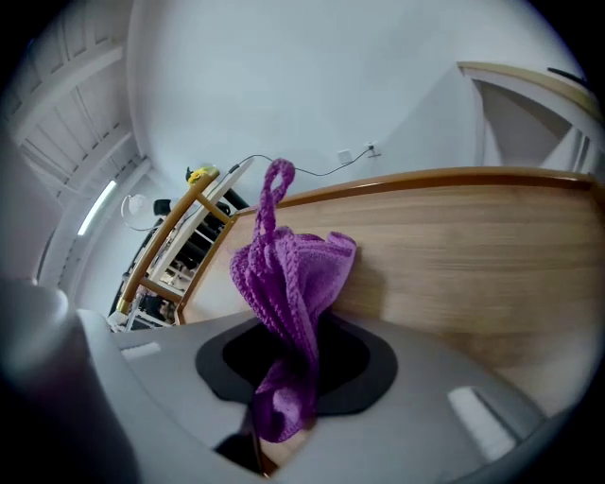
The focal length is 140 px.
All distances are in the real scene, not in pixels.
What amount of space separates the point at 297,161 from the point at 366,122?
22.79 inches

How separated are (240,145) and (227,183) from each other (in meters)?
0.960

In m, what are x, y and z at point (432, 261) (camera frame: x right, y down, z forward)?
(0.082, 0.014, 0.071)

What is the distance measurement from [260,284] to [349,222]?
0.325ft

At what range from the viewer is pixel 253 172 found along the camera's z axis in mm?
1337

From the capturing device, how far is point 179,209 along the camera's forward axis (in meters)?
0.254

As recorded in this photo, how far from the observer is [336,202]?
161 millimetres

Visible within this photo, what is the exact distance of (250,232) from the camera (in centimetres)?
26.2

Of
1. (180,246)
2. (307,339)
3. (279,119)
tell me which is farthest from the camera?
(279,119)

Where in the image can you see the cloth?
(284, 270)

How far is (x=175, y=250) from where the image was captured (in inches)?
14.43

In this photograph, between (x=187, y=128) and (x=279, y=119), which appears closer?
(x=279, y=119)

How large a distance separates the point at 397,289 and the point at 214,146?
180.7cm

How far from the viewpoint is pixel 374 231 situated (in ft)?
0.364

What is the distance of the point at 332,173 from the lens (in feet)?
3.290

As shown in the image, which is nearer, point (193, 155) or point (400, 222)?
point (400, 222)

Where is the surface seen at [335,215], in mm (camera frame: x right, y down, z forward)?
(35, -26, 150)

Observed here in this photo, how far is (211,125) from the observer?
38.43 inches
